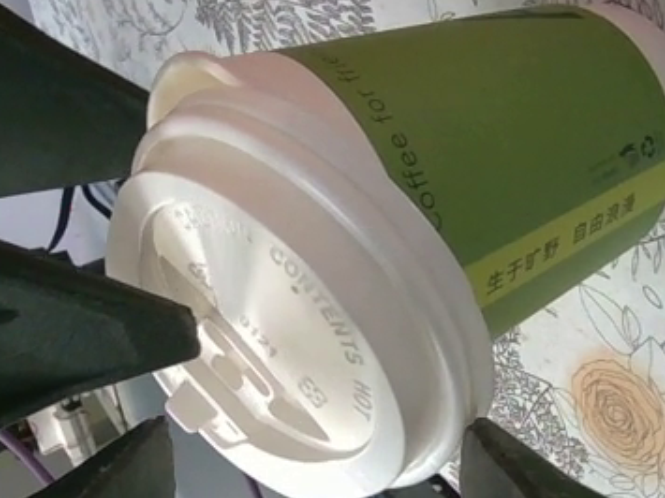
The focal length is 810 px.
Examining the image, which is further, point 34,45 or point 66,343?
point 34,45

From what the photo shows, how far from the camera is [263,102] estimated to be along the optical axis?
0.138 meters

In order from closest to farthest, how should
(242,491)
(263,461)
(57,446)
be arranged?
(263,461)
(242,491)
(57,446)

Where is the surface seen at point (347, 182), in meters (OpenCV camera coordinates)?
(0.002, -0.010, 0.133)

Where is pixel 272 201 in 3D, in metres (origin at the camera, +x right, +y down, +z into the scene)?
(-0.010, -0.007, 0.132)

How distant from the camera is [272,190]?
0.436 feet

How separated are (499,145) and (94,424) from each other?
1476 millimetres

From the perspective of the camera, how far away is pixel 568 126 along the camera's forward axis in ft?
0.549

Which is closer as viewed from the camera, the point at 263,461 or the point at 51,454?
the point at 263,461

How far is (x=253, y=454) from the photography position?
0.558 ft

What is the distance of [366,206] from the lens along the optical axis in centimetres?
13.2

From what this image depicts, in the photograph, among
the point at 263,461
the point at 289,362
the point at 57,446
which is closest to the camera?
the point at 289,362

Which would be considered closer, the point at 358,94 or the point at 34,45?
the point at 358,94

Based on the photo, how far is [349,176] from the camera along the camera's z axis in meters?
0.133

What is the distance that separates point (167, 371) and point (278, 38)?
210 mm

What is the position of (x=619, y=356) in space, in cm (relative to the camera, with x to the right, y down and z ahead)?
(8.6, 3.3, 24.4)

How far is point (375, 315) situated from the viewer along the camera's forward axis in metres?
0.131

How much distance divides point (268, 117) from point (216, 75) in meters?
0.019

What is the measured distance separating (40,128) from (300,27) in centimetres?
15.7

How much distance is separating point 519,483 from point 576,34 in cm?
11.5

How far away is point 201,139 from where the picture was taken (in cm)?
14.2

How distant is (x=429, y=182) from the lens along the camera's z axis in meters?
0.145

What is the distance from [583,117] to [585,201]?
18 millimetres
